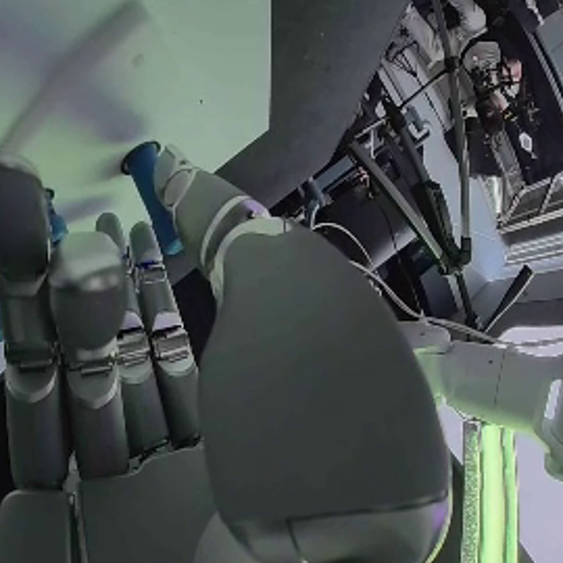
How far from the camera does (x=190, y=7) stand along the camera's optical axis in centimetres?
8.1

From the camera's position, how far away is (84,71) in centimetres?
6.7

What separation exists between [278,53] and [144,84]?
95 millimetres

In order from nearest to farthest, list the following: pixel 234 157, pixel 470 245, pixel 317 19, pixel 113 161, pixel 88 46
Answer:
pixel 88 46 → pixel 113 161 → pixel 317 19 → pixel 234 157 → pixel 470 245

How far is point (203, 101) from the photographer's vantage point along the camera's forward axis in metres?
0.136

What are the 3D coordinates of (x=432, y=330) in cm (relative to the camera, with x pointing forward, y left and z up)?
(43.2, -24.9, -6.2)

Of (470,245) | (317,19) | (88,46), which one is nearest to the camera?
(88,46)

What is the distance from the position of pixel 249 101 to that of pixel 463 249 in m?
0.654

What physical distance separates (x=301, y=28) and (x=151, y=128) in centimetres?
10.4

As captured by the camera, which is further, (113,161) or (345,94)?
(345,94)

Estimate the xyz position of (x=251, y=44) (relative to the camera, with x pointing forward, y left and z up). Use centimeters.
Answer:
(12.5, 1.1, 9.7)

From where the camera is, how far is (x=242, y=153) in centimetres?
25.4

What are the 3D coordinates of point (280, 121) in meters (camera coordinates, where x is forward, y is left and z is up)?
(0.252, -0.002, 0.121)

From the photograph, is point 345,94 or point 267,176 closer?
point 345,94

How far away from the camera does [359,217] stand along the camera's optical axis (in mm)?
1468

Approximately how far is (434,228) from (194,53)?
698 mm

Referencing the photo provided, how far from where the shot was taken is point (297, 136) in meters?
0.325

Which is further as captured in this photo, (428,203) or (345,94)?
(428,203)

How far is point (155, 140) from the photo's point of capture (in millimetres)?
131

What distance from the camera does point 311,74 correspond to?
0.208 m

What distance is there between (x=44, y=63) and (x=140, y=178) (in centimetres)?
6.6

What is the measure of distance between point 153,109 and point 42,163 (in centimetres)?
5.4

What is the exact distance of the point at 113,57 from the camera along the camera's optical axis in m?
0.073
